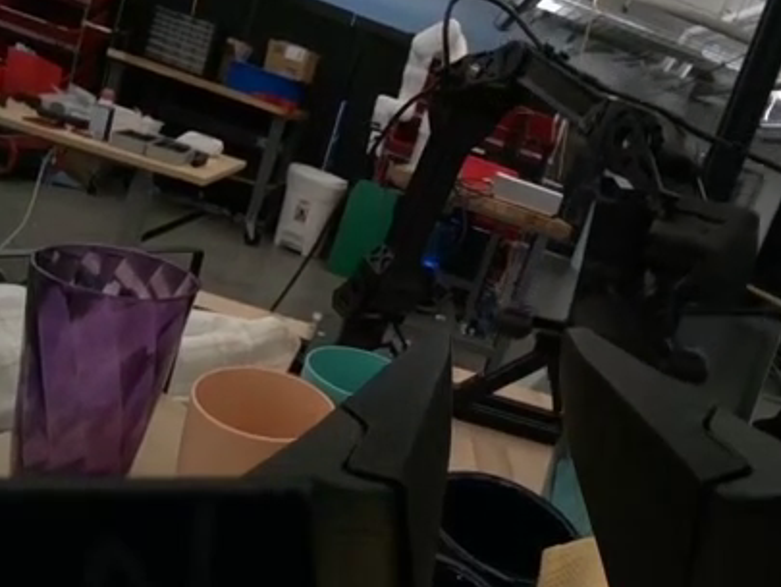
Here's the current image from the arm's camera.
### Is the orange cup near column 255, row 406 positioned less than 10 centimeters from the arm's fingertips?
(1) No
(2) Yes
(1)

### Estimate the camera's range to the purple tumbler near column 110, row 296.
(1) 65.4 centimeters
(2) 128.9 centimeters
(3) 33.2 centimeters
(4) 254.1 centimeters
(3)

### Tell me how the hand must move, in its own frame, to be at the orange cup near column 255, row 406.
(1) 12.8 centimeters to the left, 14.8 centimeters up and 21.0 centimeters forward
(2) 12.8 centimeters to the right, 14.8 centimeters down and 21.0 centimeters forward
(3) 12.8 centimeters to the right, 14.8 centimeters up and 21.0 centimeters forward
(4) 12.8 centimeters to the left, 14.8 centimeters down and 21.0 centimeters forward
(4)

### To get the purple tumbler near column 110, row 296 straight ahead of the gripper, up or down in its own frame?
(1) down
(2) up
(1)

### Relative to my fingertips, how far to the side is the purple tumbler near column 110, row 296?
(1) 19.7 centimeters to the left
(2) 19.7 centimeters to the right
(1)

